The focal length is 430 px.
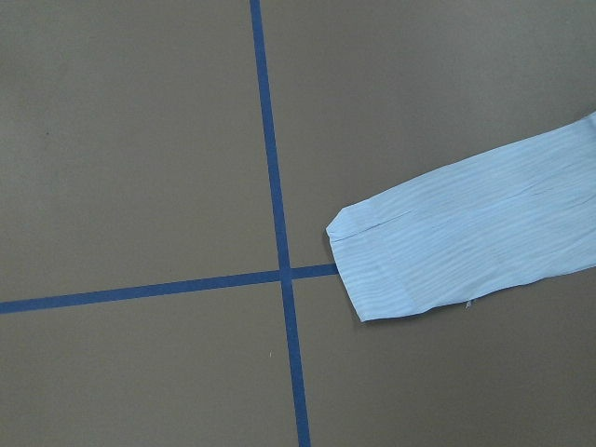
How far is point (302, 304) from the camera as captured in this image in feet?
1.255

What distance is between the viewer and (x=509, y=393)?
37.1cm

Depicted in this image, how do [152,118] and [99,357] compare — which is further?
[152,118]

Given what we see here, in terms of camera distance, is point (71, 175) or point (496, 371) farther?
point (71, 175)

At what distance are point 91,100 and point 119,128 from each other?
42 millimetres

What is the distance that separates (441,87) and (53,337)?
1.394 ft

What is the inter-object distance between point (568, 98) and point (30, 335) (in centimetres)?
54.6

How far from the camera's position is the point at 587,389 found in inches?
14.65

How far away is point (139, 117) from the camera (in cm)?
41.2

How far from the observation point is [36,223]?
391 millimetres

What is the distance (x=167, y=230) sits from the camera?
392 millimetres

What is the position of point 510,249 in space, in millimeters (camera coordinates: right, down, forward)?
(193, 21, 393)

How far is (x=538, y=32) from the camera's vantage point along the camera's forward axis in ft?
1.435

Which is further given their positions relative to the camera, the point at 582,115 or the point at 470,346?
the point at 582,115

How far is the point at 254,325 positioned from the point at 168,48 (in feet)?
0.922

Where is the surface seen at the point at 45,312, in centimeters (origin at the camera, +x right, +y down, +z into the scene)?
(-22.1, 7.5, 37.7)

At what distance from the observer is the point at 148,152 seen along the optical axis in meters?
0.406

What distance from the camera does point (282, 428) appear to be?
0.363 metres

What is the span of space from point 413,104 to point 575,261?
20.6cm

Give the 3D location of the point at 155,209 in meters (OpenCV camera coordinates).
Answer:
(-0.130, -0.016, 0.396)

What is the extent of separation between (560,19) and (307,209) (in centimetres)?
32.9
